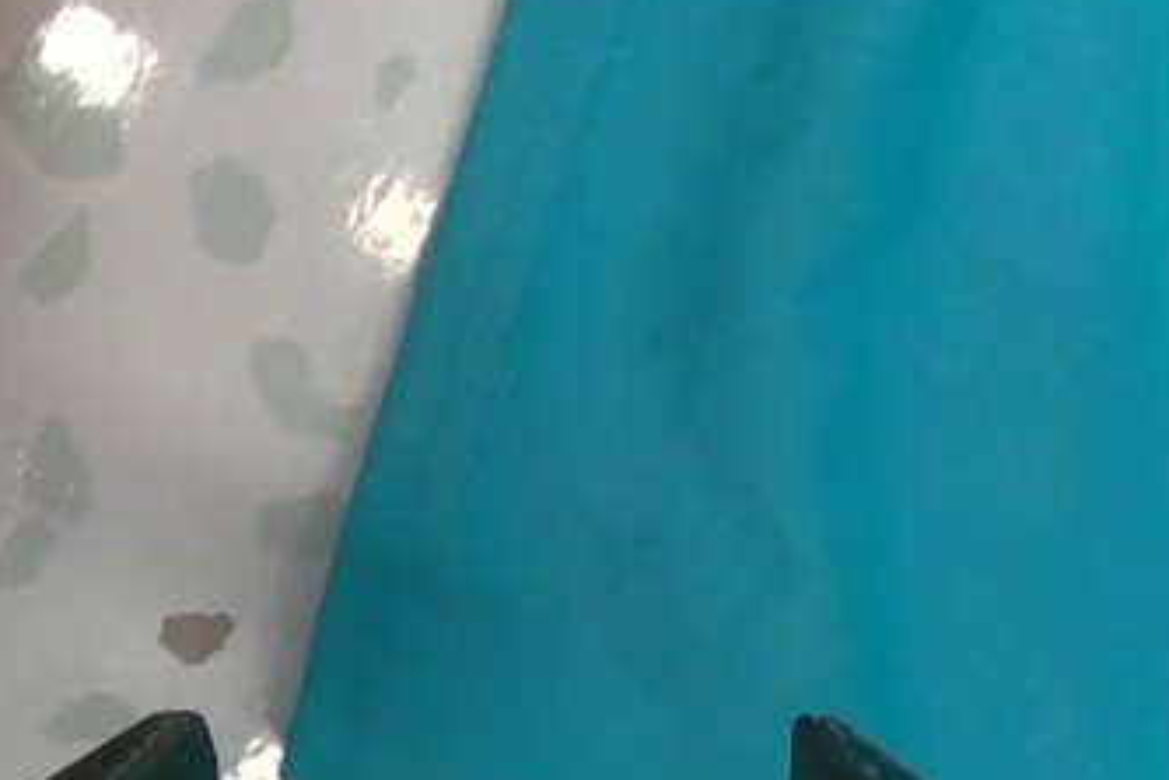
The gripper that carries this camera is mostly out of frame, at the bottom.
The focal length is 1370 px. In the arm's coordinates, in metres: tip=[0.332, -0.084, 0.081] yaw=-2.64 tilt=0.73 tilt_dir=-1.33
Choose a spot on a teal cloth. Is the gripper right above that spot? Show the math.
Teal cloth: at (1044, 299)
Spot straight below the gripper: (413, 614)
Offset right in the image ≈ 0.110 m
Offset up in the image ≈ 0.050 m
Image right, in the arm's axes = (cos(yaw), sin(yaw)) = (cos(-2.64), sin(-2.64)) = (-0.877, -0.481)
Image up, in the arm's axes = (-sin(yaw), cos(yaw)) = (0.481, -0.877)
Move = offset right × image right + offset up × image up = 0.110 × (-0.877, -0.481) + 0.050 × (0.481, -0.877) = (-0.072, -0.097) m
New position = tip + move = (0.332, -0.084) + (-0.072, -0.097) = (0.260, -0.181) m
Length of the move = √((-0.072)² + (-0.097)²) = 0.121 m
Lined up (within 0.02 m)? 0.121 ≥ 0.02, so no
